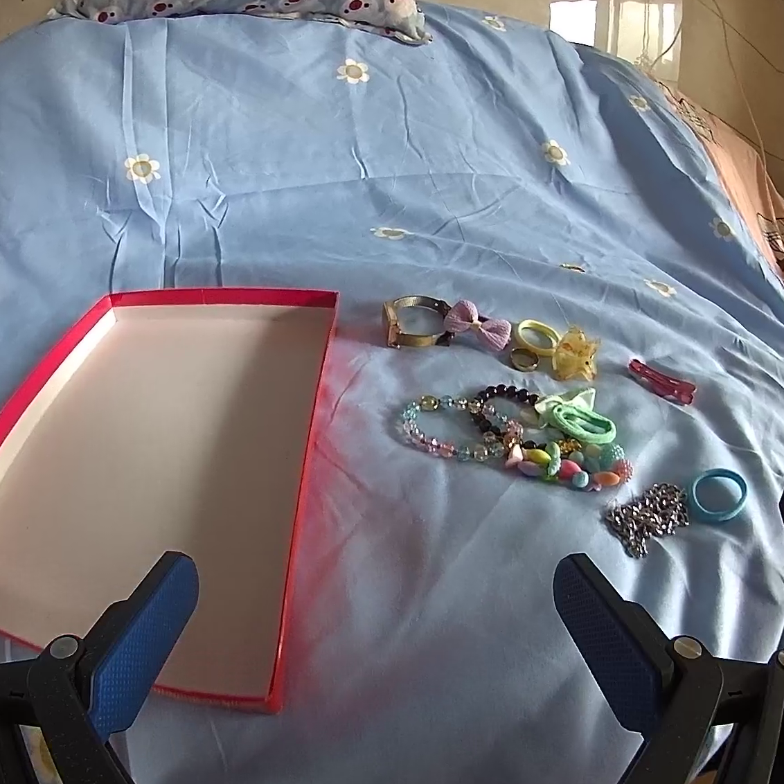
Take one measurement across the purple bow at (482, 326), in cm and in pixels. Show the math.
True size ~ 4.9 cm
Endpoints: (448, 312), (510, 338)
Size in the image = sqrt((510 - 448)**2 + (338 - 312)**2) = 67 px
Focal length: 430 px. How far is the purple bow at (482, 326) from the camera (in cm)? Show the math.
Depth = focal length * true size / size in the image = 430 * 4.9 / 67 = 31.4 cm
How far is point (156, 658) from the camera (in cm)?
7.8
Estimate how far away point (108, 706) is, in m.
0.056
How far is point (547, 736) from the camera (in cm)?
11.9
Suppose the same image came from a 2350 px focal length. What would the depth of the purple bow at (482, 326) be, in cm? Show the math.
Depth = focal length * true size / size in the image = 2350 * 4.9 / 67 = 171.9 cm
